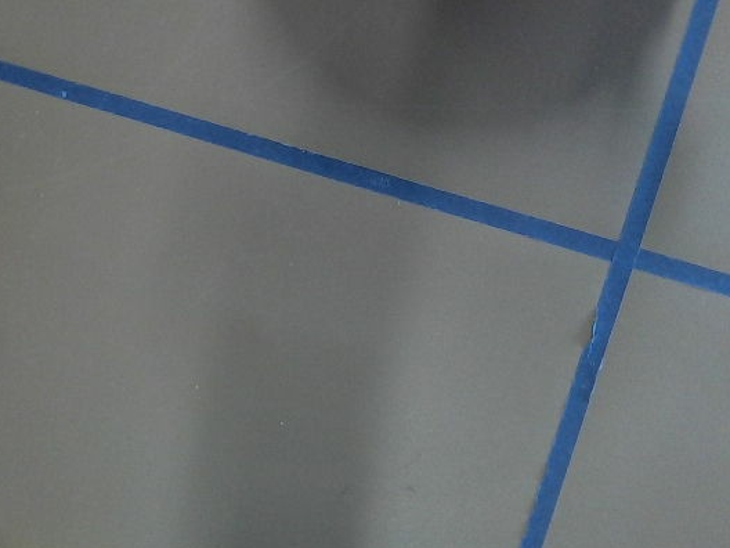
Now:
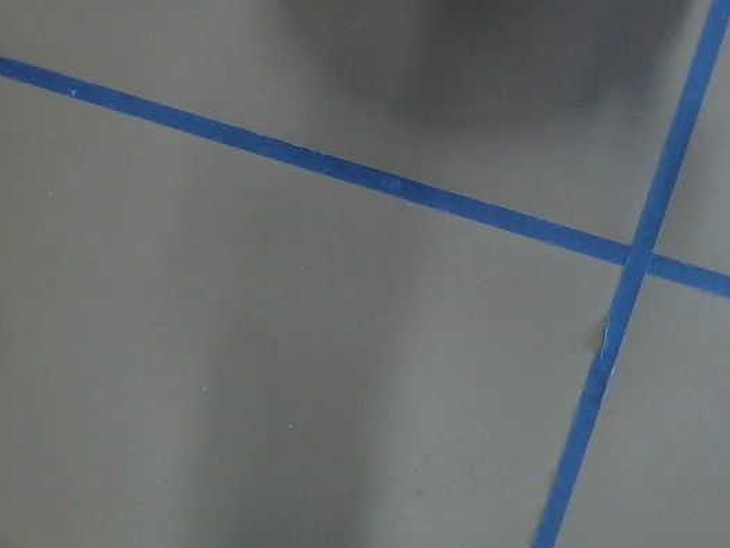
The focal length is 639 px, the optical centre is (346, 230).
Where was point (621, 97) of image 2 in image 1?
[607, 94]
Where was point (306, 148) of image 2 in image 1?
[295, 147]
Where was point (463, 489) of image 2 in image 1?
[455, 484]
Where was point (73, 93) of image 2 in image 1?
[64, 94]
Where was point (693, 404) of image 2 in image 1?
[681, 398]
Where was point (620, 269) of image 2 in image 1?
[608, 264]
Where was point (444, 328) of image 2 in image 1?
[434, 325]
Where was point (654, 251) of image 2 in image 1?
[641, 246]
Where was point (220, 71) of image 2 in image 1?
[210, 71]
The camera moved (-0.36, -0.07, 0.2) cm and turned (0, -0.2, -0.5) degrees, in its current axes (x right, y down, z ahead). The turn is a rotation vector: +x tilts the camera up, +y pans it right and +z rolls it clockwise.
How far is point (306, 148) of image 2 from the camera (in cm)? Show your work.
Match in image 1: (295, 147)
Lens distortion: small
Without the rotation = (295, 147) rotated by (0, 0.2, 0.5) degrees = (298, 147)
Parallax in x = 298 − 306 = -8 px, too small to triangulate
Estimated depth ≈ 31.3 cm
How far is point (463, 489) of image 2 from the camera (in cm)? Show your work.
Match in image 1: (455, 484)
Lens distortion: small
Without the rotation = (455, 484) rotated by (0, 0.2, 0.5) degrees = (455, 485)
Parallax in x = 455 − 463 = -8 px, too small to triangulate
Estimated depth ≈ 30.7 cm
